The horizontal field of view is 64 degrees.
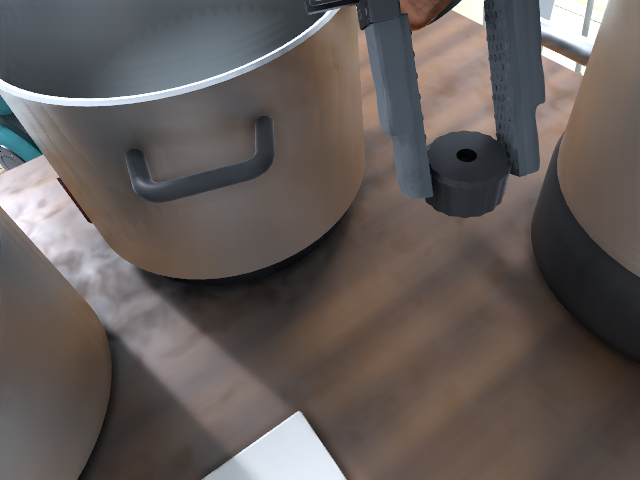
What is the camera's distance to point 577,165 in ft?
0.956

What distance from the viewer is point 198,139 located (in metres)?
0.264

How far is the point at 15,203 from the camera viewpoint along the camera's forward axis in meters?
0.467

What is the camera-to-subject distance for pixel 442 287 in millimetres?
361

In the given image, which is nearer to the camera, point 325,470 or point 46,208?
point 325,470

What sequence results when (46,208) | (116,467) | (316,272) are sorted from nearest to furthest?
(116,467)
(316,272)
(46,208)

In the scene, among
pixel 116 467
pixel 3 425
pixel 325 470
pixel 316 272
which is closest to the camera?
pixel 3 425

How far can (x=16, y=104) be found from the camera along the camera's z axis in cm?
26.9

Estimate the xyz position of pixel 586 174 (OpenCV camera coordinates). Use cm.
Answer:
(14.8, -3.6, 28.2)

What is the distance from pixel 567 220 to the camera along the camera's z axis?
0.309 m

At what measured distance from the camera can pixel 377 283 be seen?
369 mm

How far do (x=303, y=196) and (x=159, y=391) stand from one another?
160mm

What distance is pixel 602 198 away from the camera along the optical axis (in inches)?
10.76

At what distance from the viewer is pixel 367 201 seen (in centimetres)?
41.9

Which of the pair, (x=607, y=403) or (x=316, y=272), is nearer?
(x=607, y=403)

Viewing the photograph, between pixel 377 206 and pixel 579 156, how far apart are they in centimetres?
16.3

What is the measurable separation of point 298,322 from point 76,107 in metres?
0.193

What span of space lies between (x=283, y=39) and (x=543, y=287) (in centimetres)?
29.7

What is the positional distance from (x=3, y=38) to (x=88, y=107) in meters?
0.142

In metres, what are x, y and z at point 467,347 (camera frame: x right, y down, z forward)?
(0.096, 0.070, 0.331)

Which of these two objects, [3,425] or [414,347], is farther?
[414,347]

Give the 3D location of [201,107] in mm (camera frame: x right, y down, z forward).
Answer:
(-58, -65, 250)

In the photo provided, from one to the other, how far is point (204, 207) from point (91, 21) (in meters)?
0.213
